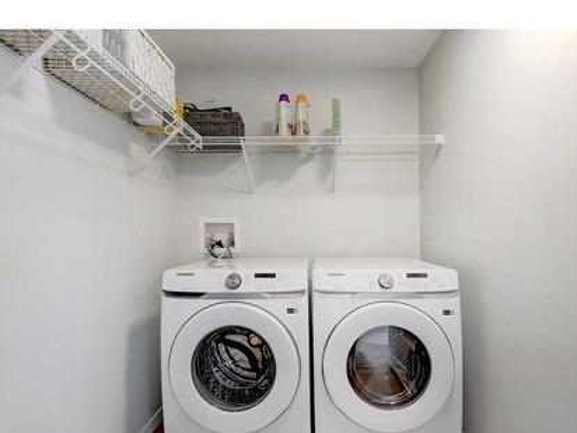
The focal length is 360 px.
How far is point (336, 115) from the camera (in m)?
2.133
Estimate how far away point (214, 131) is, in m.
2.145
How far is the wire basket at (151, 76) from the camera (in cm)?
136.3
